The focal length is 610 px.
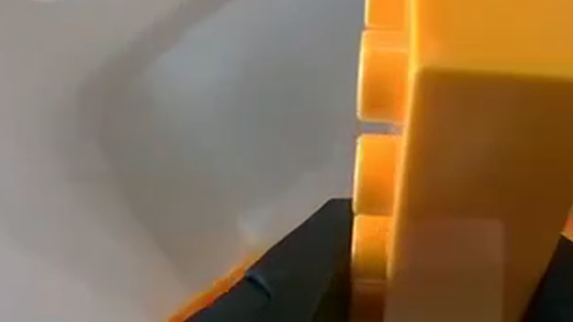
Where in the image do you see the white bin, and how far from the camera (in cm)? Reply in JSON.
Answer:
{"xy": [6, 103], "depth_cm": 15.4}

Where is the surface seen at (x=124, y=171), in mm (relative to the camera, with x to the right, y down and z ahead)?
(-47, 3, 188)

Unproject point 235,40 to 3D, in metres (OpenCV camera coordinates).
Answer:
(-0.015, -0.036, 0.180)

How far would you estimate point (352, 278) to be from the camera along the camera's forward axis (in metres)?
0.085

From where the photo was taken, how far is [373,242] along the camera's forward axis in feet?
0.271

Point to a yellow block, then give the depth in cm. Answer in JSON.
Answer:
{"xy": [485, 139], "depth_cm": 6.1}

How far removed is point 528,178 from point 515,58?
0.047 feet

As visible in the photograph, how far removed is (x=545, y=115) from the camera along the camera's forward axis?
5.7cm

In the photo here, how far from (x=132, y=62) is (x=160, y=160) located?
3.0 centimetres

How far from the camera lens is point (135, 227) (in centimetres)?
18.7

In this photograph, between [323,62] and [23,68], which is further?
[323,62]

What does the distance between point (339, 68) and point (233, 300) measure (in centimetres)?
11.2

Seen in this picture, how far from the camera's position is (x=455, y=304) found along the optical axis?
0.080 metres

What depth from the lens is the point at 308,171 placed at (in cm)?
17.6

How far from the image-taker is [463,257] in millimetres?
74

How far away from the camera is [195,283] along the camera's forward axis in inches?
7.23

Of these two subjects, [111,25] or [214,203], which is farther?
[214,203]

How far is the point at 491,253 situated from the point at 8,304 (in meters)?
0.100
